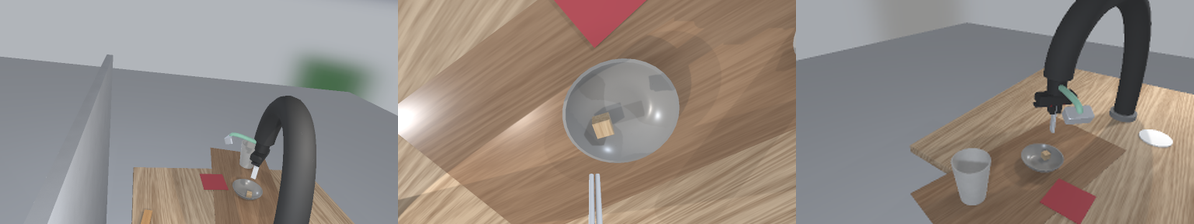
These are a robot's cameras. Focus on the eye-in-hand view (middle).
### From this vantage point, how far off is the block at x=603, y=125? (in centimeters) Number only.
19.6

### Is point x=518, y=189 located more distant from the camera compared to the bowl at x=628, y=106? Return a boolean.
true

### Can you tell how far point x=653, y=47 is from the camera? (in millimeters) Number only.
188

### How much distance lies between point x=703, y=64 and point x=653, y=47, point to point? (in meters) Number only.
0.056

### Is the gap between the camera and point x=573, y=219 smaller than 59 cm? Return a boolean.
true

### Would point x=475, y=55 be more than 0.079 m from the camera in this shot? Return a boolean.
true

